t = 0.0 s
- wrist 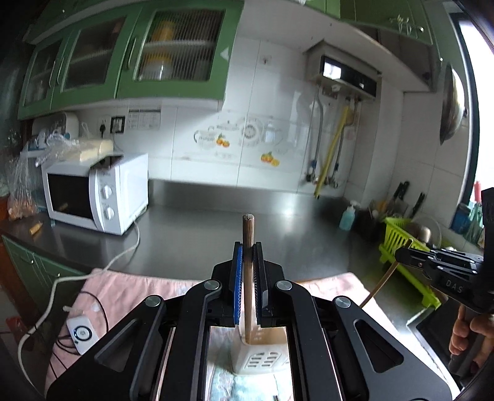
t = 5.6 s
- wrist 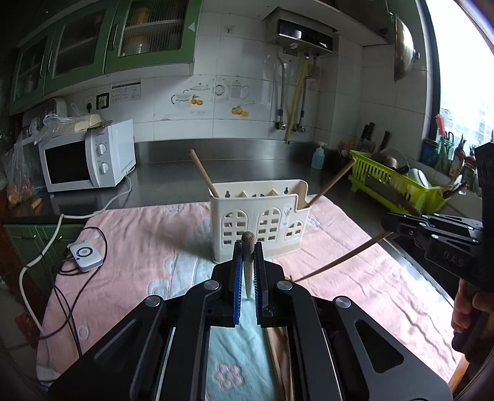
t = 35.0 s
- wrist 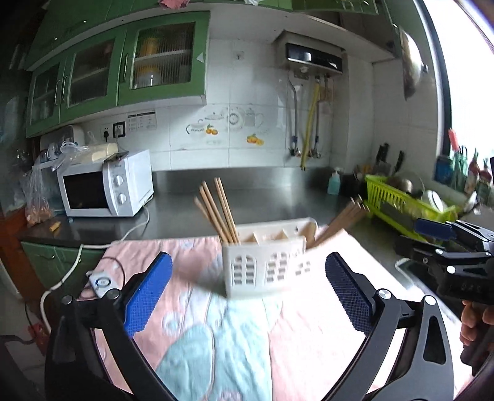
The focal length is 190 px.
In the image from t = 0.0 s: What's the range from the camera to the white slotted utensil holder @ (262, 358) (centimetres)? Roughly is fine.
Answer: 20 cm
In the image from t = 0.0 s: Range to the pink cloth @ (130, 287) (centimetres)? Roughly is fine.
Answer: 36 cm
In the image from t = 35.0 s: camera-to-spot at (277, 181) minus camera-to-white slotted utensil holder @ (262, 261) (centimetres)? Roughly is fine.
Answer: 81 cm
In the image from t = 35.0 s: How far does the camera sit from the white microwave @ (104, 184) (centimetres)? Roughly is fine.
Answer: 60 cm
